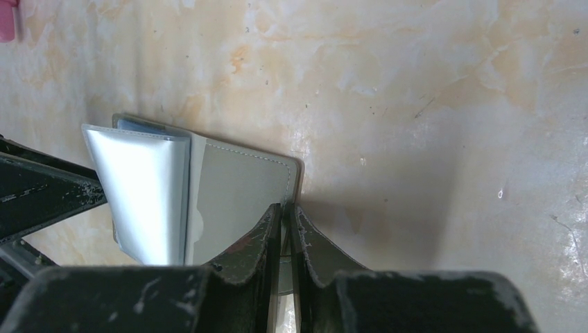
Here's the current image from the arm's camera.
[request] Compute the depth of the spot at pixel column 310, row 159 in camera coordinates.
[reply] It's 0.145 m away.
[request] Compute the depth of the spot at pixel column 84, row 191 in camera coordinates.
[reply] It's 0.197 m away.
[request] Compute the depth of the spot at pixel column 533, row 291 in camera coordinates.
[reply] It's 0.104 m away.
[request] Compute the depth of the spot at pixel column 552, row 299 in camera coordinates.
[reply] It's 0.102 m away.
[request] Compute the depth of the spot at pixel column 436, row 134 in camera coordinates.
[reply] It's 0.115 m away.
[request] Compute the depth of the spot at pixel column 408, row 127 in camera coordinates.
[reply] It's 0.120 m away.
